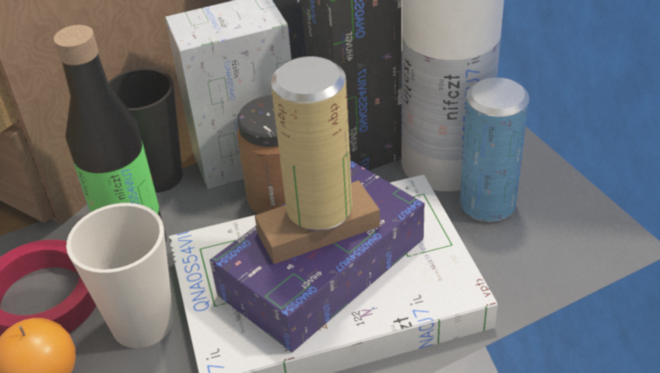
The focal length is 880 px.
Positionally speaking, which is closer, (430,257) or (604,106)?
(430,257)

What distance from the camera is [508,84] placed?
762mm

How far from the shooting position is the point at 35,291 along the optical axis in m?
0.795

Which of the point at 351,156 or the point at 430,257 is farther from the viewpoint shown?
the point at 351,156

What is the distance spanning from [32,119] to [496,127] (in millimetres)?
406

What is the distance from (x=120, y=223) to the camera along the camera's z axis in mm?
723

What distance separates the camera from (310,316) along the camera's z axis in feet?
2.245

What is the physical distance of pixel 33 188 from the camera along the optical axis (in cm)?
82.0

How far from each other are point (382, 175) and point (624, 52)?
0.329 m

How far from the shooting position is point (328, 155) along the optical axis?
641 mm

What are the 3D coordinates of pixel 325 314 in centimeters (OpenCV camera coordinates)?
(-0.3, 10.2, 70.1)

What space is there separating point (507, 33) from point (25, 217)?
76.4 cm

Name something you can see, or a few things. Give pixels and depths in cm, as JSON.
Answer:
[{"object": "box", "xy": [225, 74], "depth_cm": 80.3}]

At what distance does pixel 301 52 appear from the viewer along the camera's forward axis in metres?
0.906

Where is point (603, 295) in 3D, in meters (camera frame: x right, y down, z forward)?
(0.367, 0.147, 1.179)

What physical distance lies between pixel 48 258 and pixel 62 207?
0.204 ft

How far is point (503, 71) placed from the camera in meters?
1.355

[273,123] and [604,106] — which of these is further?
[604,106]
